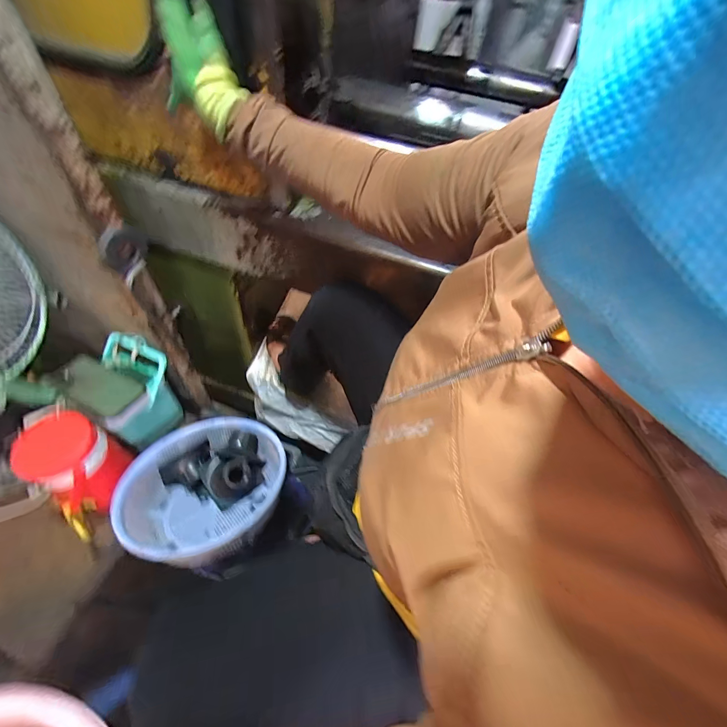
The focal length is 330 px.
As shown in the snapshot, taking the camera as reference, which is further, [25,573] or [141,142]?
[141,142]

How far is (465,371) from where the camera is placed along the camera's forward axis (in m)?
0.207

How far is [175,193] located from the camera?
0.644m

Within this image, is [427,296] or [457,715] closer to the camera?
[457,715]

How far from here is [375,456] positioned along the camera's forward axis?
0.255 meters

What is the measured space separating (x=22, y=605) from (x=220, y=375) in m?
0.653

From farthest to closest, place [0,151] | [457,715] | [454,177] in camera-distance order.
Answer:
[0,151]
[454,177]
[457,715]

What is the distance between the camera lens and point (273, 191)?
1.881ft

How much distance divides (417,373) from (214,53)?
432 millimetres

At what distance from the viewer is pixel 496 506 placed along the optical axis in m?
0.144

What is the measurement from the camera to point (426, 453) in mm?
206

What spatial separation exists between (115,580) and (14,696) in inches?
16.05

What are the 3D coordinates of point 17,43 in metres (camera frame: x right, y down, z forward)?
(-0.343, -0.316, 0.324)

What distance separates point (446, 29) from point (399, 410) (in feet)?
5.451

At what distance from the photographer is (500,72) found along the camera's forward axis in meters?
0.909

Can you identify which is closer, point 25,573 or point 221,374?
point 25,573

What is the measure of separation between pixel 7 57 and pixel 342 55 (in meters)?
0.679

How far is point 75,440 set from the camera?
0.528 metres

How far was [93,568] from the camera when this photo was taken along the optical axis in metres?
0.573

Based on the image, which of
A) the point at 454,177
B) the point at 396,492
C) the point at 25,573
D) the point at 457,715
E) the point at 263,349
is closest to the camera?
the point at 457,715

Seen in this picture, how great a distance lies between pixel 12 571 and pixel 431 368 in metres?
0.801

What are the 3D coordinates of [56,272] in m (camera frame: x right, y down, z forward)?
(-0.578, -0.170, 0.616)

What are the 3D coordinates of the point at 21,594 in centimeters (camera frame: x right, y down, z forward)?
(-56.7, 38.3, 54.3)
